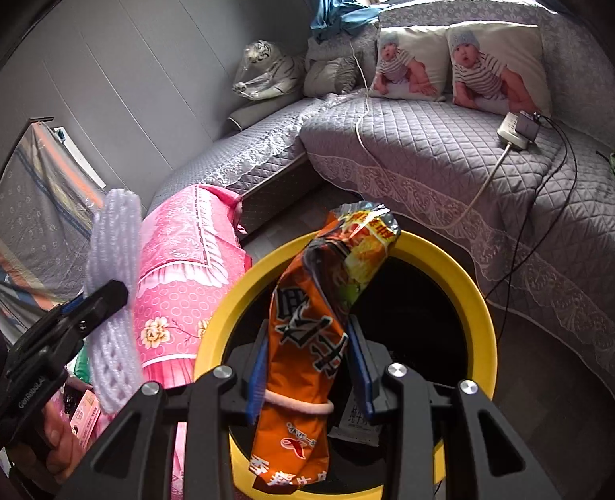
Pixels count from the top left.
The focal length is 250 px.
Input: Next, the distance between the surface at x=455, y=146 and the surface at x=470, y=317. Answer in mm.
Output: 464 mm
Input: Next, the distance between the surface at x=234, y=70 and the surface at x=188, y=205. Answer in mm.
Output: 1658 mm
Input: Next, the distance between the surface at x=324, y=79 and the surface at x=281, y=435. Answer in mm.
Output: 1604 mm
Input: Estimate the camera's range to the surface at x=281, y=435. Answer in mm.
Output: 80 mm
Input: Give the depth of the surface at x=205, y=152 relative to the camera. Answer in mm.
Output: 1608 mm
